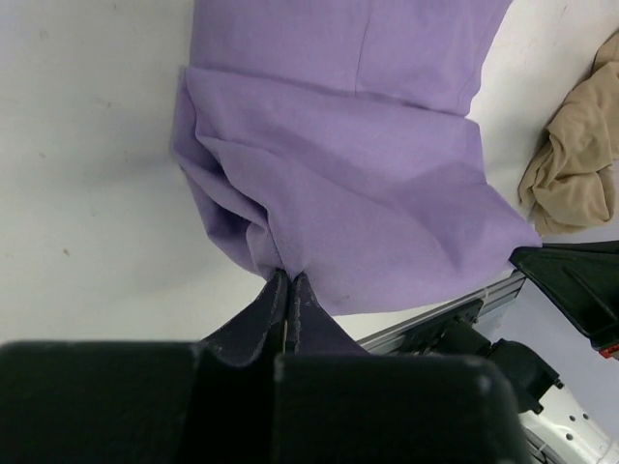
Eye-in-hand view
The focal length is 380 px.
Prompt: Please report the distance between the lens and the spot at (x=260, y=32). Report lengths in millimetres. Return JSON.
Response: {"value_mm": 190}

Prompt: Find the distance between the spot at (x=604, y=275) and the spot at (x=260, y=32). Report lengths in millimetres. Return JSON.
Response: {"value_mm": 276}

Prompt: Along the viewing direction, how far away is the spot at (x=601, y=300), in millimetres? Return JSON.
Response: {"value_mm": 266}

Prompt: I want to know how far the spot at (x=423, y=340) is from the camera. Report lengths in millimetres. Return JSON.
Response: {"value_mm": 540}

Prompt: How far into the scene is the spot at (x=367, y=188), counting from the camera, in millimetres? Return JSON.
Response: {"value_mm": 264}

